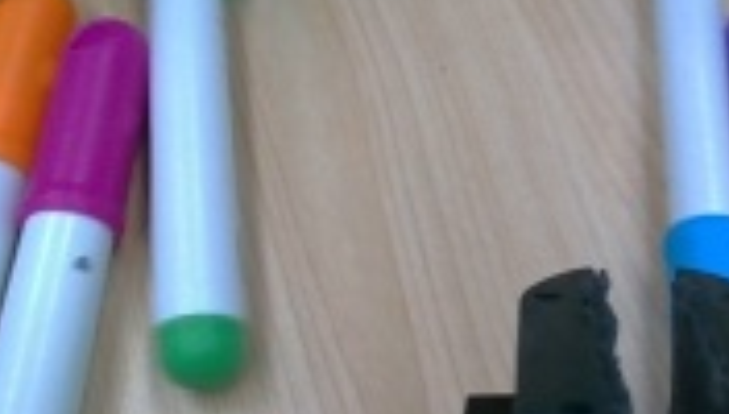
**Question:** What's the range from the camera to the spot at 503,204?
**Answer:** 0.179 m

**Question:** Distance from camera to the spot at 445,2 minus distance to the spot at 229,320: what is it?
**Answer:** 0.048 m

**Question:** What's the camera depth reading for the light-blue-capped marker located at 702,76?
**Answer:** 0.172 m

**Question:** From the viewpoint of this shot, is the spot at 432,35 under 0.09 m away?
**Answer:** no

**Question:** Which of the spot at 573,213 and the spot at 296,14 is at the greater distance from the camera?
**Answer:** the spot at 296,14

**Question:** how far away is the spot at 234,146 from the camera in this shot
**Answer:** 0.194 m

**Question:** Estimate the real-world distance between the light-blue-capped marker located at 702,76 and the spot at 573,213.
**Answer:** 0.037 m

